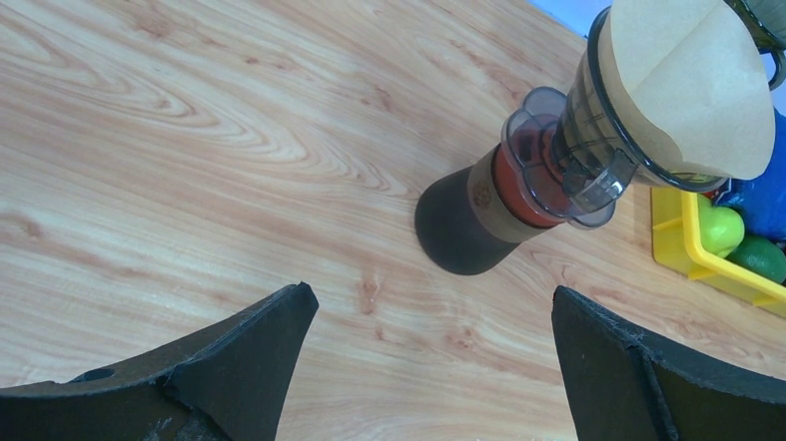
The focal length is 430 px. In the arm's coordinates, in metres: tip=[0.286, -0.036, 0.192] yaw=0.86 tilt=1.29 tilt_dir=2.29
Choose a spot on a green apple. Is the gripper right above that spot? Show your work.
Green apple: at (721, 223)
Where the gripper would land: (315, 352)
Offset right in the image: about 0.399 m
Offset up in the image: about 0.150 m
Image right, in the arm's axes = (cos(yaw), sin(yaw)) = (cos(0.86), sin(0.86)) = (0.652, 0.758)
Image up, in the arm's axes = (-sin(yaw), cos(yaw)) = (-0.758, 0.652)
Move = offset right * image right + offset up * image up = 0.399 * (0.652, 0.758) + 0.150 * (-0.758, 0.652) = (0.146, 0.400) m
Goal = tip + move = (0.286, -0.036) + (0.146, 0.400) = (0.432, 0.364) m
Distance to move = sqrt(0.146^2 + 0.400^2) = 0.426 m
Lined up (within 0.02 m)? 0.426 >= 0.02, so no
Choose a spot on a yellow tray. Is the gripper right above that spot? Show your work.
Yellow tray: at (680, 253)
Where the gripper would land: (315, 352)
Offset right in the image: about 0.373 m
Offset up in the image: about 0.123 m
Image right, in the arm's axes = (cos(yaw), sin(yaw)) = (cos(0.86), sin(0.86)) = (0.652, 0.758)
Image up, in the arm's axes = (-sin(yaw), cos(yaw)) = (-0.758, 0.652)
Move = offset right * image right + offset up * image up = 0.373 * (0.652, 0.758) + 0.123 * (-0.758, 0.652) = (0.150, 0.363) m
Goal = tip + move = (0.286, -0.036) + (0.150, 0.363) = (0.436, 0.327) m
Distance to move = sqrt(0.150^2 + 0.363^2) = 0.393 m
Lined up (within 0.02 m)? 0.393 >= 0.02, so no
